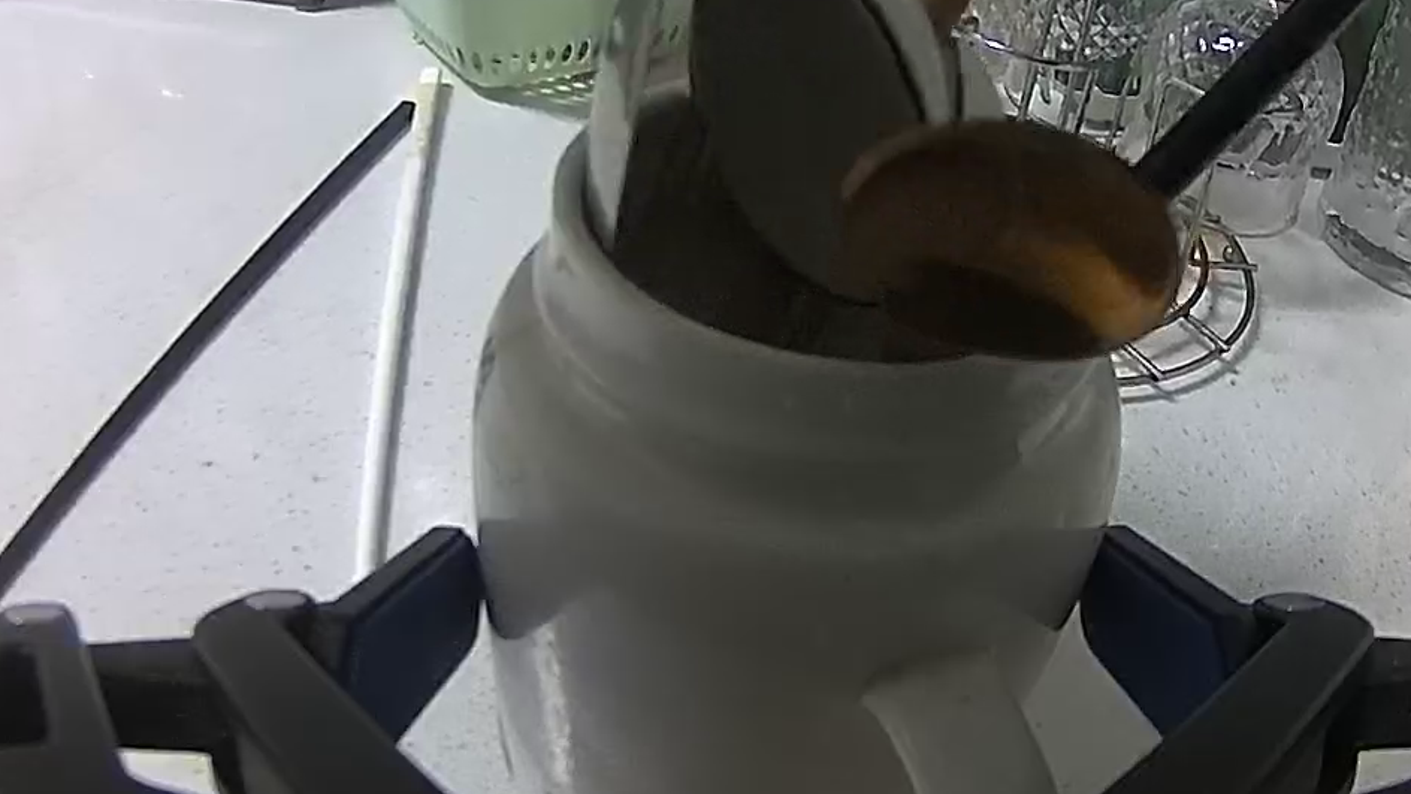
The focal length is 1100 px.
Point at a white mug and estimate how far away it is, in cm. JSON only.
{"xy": [777, 594], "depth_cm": 10.0}
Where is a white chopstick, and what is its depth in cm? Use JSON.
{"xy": [429, 94], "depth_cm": 39.6}
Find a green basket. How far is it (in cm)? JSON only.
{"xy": [504, 20], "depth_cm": 37.8}
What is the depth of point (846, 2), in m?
0.083
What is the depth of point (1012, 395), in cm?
9.8
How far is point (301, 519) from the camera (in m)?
0.232
